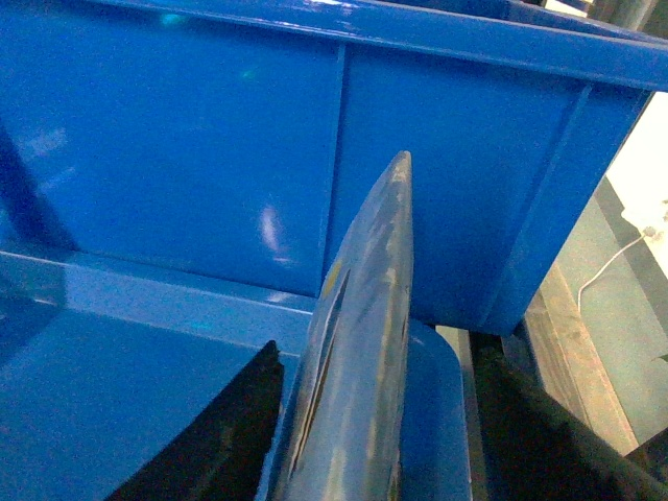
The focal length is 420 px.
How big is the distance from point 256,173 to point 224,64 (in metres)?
0.052

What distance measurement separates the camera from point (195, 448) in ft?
0.220

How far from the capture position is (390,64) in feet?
0.559

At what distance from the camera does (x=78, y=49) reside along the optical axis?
18.6cm

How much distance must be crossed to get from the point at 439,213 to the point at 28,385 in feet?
0.773

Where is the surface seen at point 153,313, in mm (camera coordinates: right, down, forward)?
(-118, 34, 259)

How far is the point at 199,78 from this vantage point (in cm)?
18.5

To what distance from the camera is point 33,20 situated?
181mm

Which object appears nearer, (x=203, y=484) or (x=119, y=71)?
(x=203, y=484)

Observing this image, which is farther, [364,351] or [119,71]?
[119,71]

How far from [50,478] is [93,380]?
52 mm

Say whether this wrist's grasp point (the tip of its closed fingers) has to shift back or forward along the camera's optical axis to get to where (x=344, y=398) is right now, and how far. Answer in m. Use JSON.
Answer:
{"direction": "back", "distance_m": 0.033}

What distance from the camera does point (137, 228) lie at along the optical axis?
24.6 cm

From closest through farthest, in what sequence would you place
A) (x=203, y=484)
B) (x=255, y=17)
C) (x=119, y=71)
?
(x=203, y=484)
(x=255, y=17)
(x=119, y=71)

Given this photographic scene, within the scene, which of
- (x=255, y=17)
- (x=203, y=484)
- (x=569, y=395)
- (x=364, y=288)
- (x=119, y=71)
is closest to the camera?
(x=203, y=484)

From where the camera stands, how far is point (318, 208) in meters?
0.218

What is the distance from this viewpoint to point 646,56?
15.4 cm

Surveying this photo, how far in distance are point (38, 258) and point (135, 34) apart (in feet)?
0.534

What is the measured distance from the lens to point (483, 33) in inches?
6.09

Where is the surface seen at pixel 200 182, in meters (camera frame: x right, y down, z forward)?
(-0.075, -0.041, 0.220)

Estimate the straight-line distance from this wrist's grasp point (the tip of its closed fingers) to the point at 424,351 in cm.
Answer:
13.8

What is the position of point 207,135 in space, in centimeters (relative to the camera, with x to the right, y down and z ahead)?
(-6.6, -6.0, 20.2)

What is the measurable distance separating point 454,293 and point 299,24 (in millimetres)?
162

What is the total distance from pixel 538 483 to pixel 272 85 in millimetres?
171

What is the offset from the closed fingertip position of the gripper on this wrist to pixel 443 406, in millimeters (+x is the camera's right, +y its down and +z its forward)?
(40, 50, 104)

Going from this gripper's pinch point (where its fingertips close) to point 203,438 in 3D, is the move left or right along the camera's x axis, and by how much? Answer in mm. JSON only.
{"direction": "left", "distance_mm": 32}

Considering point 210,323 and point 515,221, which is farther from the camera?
point 210,323
